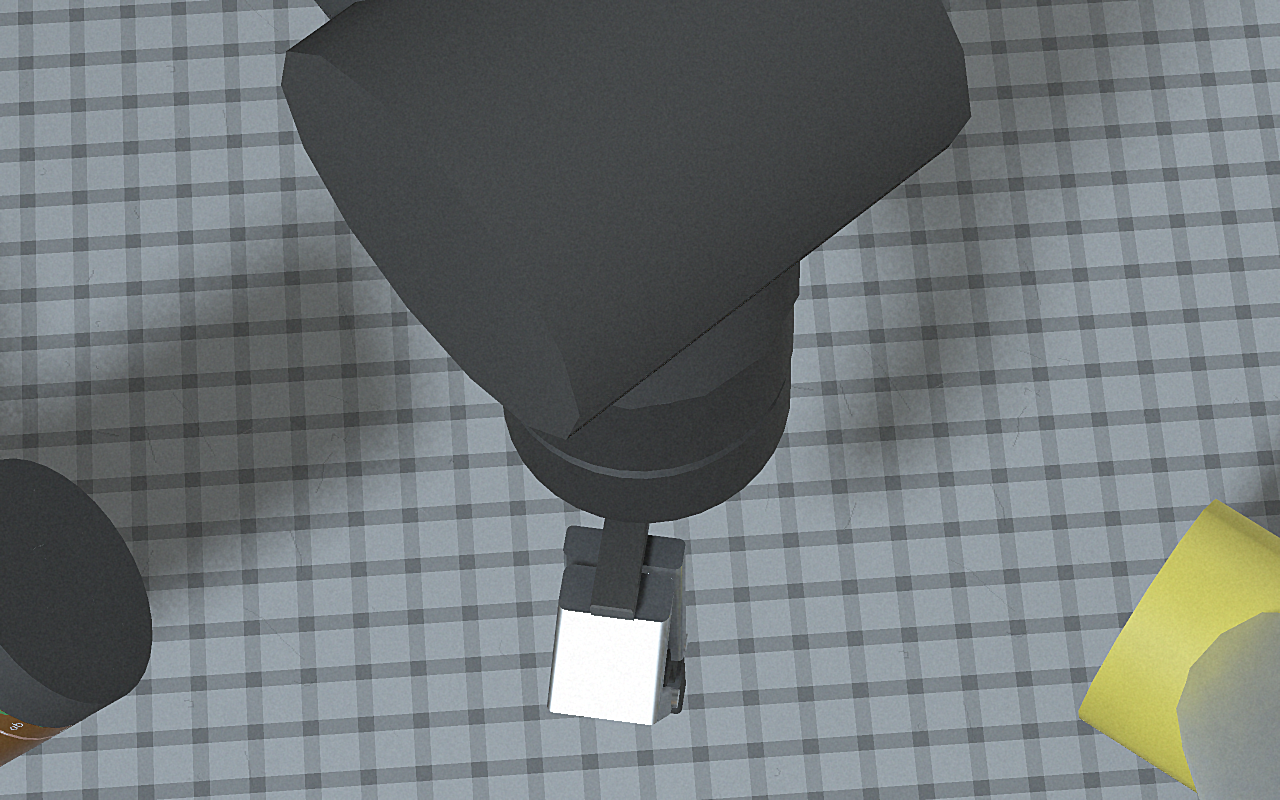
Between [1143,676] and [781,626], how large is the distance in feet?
0.516

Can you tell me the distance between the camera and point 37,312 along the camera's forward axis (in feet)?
3.941

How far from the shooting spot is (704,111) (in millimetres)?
726

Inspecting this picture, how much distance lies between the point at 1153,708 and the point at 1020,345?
192 millimetres

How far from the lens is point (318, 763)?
3.748 ft

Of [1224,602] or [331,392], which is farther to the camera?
[331,392]

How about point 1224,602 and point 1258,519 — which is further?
point 1258,519

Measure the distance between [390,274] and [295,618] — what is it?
0.378 meters

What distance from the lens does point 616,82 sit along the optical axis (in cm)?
72.2

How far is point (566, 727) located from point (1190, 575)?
215mm

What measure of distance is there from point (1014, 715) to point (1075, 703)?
0.019 m

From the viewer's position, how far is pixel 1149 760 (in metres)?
1.063

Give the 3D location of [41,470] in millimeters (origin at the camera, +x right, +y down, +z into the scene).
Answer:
(-153, 18, 955)

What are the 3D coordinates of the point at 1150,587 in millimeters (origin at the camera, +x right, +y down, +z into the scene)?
(142, 52, 1034)

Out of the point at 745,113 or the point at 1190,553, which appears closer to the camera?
the point at 745,113

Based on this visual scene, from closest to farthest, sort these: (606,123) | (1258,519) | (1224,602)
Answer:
(606,123), (1224,602), (1258,519)

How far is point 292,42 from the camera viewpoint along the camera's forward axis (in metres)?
1.240

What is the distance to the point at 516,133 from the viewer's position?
71.6 cm

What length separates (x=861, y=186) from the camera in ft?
2.491

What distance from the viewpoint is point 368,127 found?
0.737m

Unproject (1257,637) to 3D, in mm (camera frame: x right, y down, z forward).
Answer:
(168, 65, 1012)

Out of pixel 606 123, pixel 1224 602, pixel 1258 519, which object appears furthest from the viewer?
pixel 1258 519

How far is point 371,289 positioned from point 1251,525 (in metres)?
0.307
